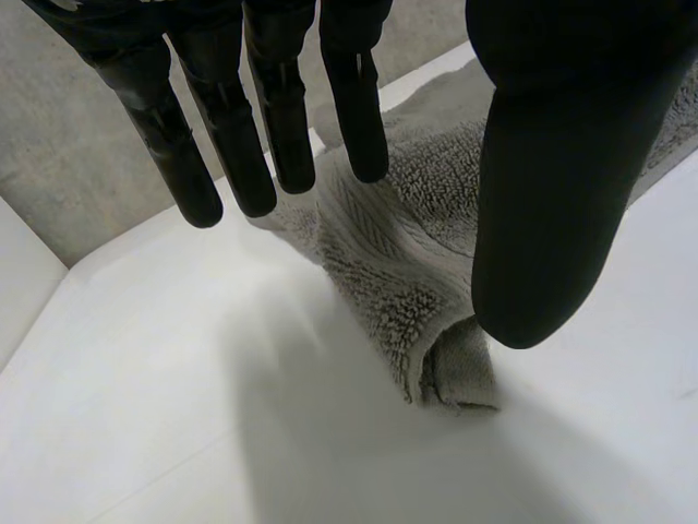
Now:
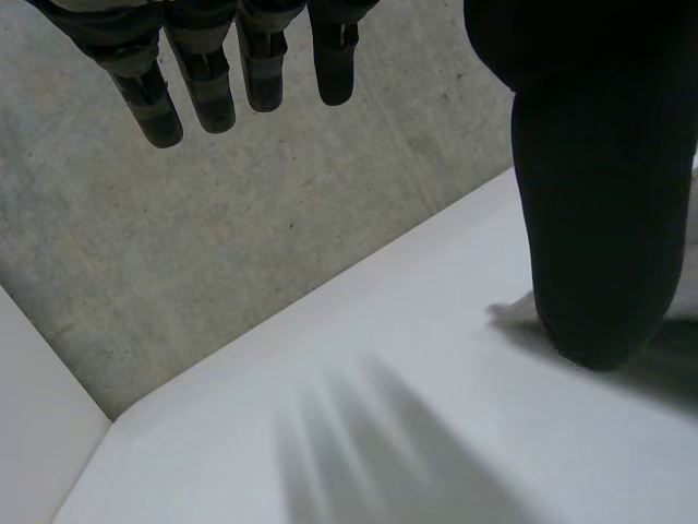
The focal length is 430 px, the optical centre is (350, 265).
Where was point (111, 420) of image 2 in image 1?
[67, 267]
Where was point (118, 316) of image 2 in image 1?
[66, 166]
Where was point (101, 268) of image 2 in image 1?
[43, 114]
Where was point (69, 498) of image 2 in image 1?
[38, 319]
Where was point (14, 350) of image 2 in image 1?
out of view
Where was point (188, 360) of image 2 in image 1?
[140, 215]
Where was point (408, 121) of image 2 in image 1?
out of view
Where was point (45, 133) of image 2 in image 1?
out of view
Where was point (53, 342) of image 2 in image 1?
out of view
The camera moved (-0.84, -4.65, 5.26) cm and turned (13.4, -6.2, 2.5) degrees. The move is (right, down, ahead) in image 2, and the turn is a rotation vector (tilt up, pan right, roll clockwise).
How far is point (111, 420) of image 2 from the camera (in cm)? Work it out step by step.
Match in image 1: (67, 267)
Lens distortion: small
Without the rotation = (67, 267) rotated by (-13.4, 6.2, -2.5) degrees = (125, 377)
Parallax in y = 377 - 420 = -43 px
Pixels from centre = 377 - 265 = 112 px
Depth = (focal length * move down - pixels from centre * move ahead) / parallax = (430 * (-4.65) - 112 * 5.26) / (-43) = (-1999.5 - 589.12) / (-43) = -2588.62 / (-43) = 60.2 cm
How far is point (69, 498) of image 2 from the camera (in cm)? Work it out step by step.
Match in image 1: (38, 319)
Lens distortion: small
Without the rotation = (38, 319) rotated by (-13.4, 6.2, -2.5) degrees = (93, 431)
Parallax in y = 431 - 498 = -67 px
Pixels from centre = 431 - 265 = 166 px
Depth = (focal length * move down - pixels from centre * move ahead) / parallax = (430 * (-4.65) - 166 * 5.26) / (-67) = (-1999.5 - 873.16) / (-67) = -2872.66 / (-67) = 42.9 cm
